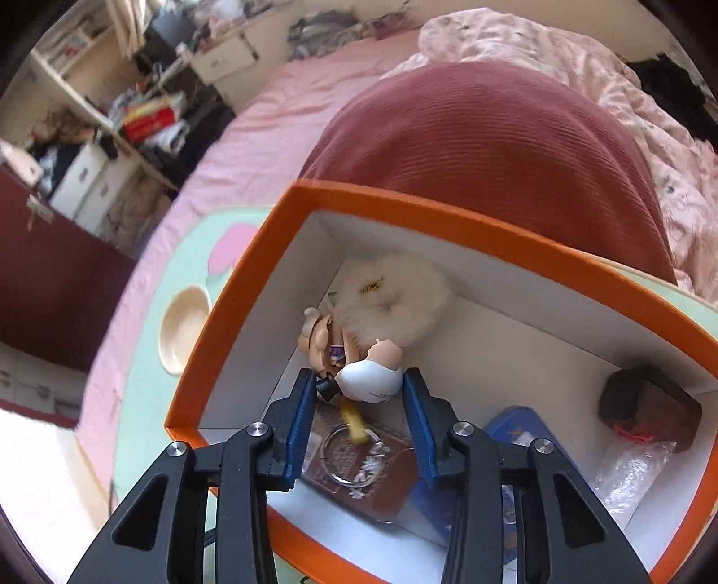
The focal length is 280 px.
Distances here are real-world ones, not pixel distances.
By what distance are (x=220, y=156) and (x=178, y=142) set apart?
2.501 feet

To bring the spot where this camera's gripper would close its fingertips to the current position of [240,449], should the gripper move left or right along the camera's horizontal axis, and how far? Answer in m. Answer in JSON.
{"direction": "left", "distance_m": 0.033}

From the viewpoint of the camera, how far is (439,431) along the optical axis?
72 millimetres

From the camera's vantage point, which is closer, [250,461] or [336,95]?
[250,461]

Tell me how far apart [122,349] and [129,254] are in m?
1.060

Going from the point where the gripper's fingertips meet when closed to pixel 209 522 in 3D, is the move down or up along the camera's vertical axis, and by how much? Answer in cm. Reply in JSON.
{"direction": "down", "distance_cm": 10.6}

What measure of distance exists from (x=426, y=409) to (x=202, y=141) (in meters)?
1.634

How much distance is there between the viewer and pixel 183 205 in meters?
0.636

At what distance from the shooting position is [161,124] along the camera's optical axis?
3.105 ft

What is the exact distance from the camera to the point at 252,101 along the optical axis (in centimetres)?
71.9

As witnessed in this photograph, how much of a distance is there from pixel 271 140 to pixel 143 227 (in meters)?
1.353

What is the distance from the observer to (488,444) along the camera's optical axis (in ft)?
0.209

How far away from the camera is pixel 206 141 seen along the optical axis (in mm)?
1138

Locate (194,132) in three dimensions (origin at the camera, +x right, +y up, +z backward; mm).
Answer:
(-868, 921, -1051)

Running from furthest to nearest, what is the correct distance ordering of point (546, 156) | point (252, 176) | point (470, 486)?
1. point (252, 176)
2. point (546, 156)
3. point (470, 486)

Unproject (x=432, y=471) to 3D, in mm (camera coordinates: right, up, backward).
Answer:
(19, -42, -61)

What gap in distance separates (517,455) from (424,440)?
0.029m

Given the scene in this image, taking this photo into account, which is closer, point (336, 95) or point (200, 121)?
point (336, 95)

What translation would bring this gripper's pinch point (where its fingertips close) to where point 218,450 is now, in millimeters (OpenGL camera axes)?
(-43, -6, 62)

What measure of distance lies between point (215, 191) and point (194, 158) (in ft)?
3.019

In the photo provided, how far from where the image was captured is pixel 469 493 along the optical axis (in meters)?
0.048

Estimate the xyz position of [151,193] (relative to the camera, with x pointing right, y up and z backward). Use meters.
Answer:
(-1.317, 0.722, -1.286)

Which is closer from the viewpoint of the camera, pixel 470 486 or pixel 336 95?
pixel 470 486

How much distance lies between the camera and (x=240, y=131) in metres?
0.658

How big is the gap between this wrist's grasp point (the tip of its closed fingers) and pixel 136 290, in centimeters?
79.2

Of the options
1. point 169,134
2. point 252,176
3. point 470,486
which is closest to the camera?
point 470,486

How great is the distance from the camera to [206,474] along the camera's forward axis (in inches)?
2.29
